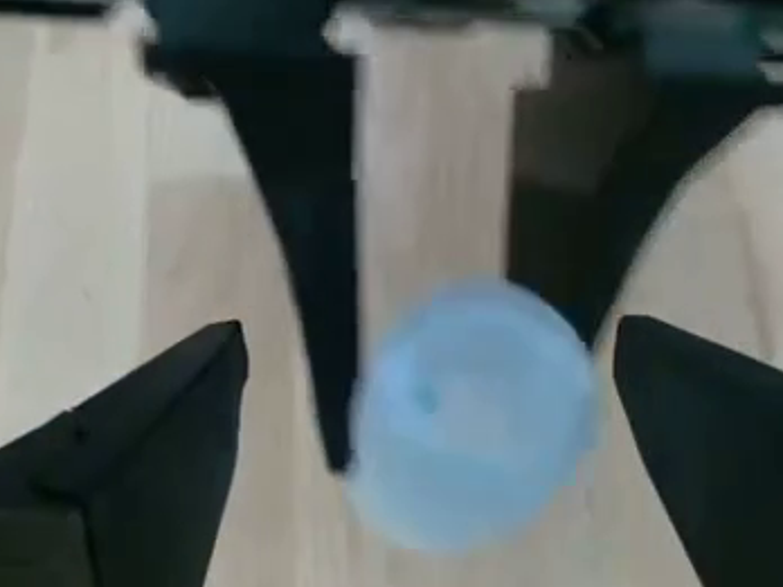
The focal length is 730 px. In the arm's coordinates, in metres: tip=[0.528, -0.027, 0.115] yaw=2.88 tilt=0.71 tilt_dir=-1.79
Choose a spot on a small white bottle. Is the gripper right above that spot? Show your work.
Small white bottle: at (478, 399)
Spot straight below the gripper: (433, 341)
Offset right in the image: about 0.005 m
Offset up in the image: about -0.010 m
Image right, in the arm's axes = (cos(yaw), sin(yaw)) = (cos(2.88), sin(2.88)) = (-0.966, 0.259)
Image up, in the arm's axes = (-sin(yaw), cos(yaw)) = (-0.259, -0.966)
Move = offset right * image right + offset up * image up = 0.005 * (-0.966, 0.259) + (-0.010) * (-0.259, -0.966) = (-0.002, 0.011) m
Goal = tip + move = (0.528, -0.027) + (-0.002, 0.011) = (0.526, -0.016) m
Length of the move = sqrt((-0.002)^2 + 0.011^2) = 0.011 m
Lined up (within 0.02 m)? 0.011 < 0.02, so yes
